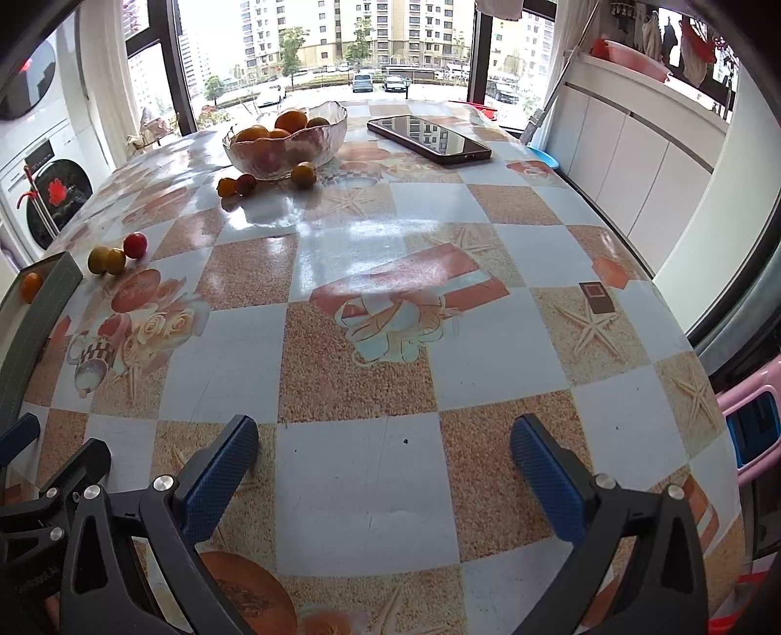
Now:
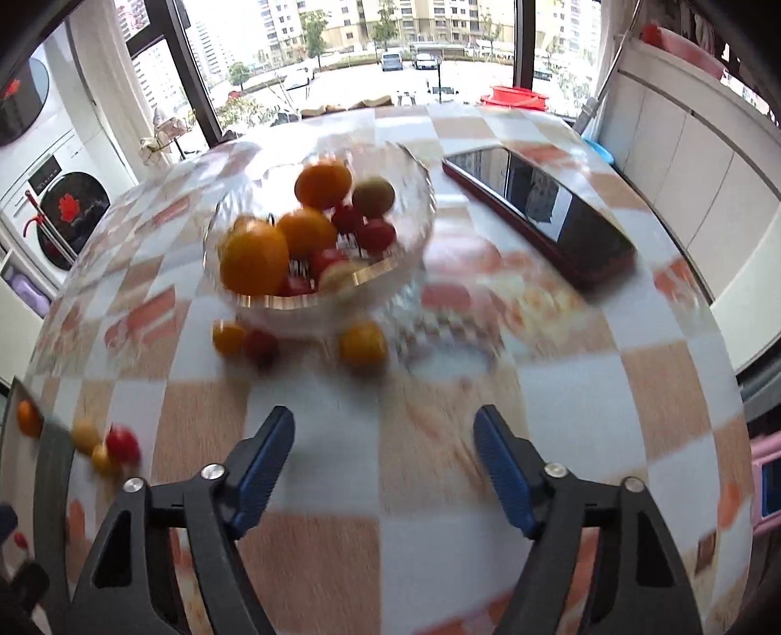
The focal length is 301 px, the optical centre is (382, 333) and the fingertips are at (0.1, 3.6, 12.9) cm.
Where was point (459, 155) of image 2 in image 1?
[379, 119]
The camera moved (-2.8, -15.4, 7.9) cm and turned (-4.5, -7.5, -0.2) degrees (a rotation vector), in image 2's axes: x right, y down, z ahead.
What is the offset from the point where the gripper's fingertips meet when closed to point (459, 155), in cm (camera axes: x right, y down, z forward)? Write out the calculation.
Same point in image 1: (379, 119)
Lens distortion: too large to triangulate
Depth by eye ≈ 22.0 cm
Right of the camera ≈ 6.6 cm
Down from the camera ≈ -15.4 cm
Offset = (right, down, depth) - fingertips = (6.6, -15.4, 22.0) - (0.1, 3.6, 12.9) = (6.5, -19.0, 9.1) cm
Would closing now pinch that exact spot? no
